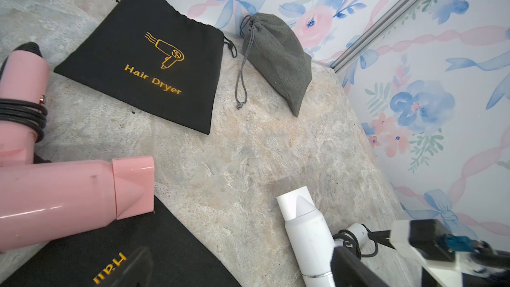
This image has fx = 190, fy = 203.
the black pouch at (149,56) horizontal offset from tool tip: 160 mm left.
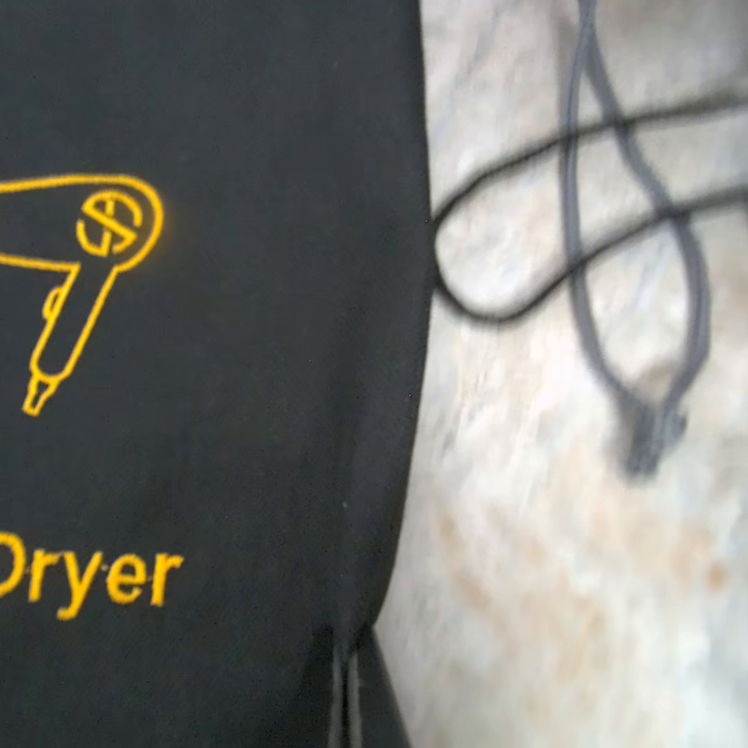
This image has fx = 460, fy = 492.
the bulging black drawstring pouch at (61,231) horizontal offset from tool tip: 72 mm left.
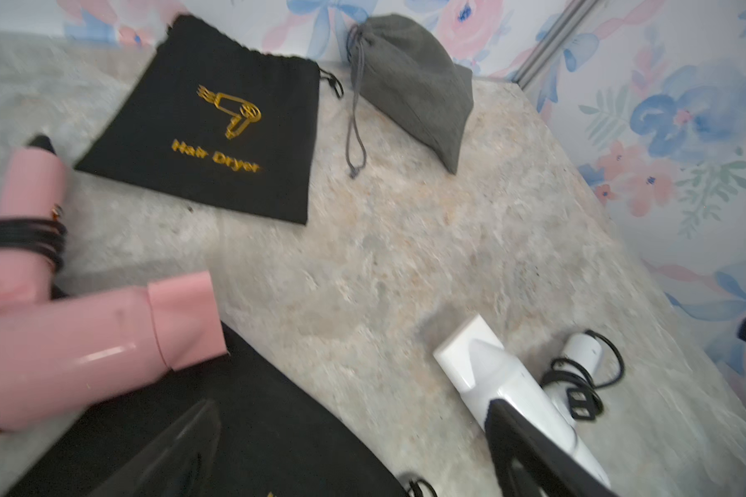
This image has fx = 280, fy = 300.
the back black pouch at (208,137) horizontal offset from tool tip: 164 mm left.
